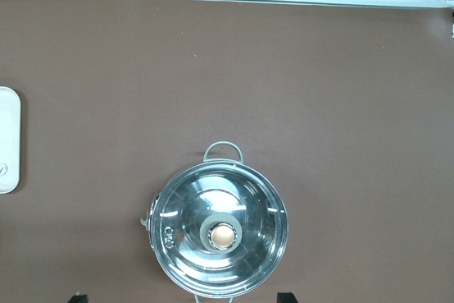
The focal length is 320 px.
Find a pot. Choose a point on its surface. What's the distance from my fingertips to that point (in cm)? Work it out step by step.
Where the fingertips would meet: pixel (183, 299), depth ~ 16.4 cm
Pot: pixel (215, 223), depth ~ 51.3 cm
Forward = object depth - fingertip depth = 51.3 - 16.4 = 34.9 cm
Right of the fingertips ~ 2.9 cm
Down from the fingertips ~ 0.5 cm
Straight-line distance = sqrt(forward**2 + right**2 + down**2) = sqrt(34.9**2 + 2.9**2 + 0.5**2) = 35.0 cm
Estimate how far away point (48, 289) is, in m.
0.674
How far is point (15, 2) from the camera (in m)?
0.648
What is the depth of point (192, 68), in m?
0.672
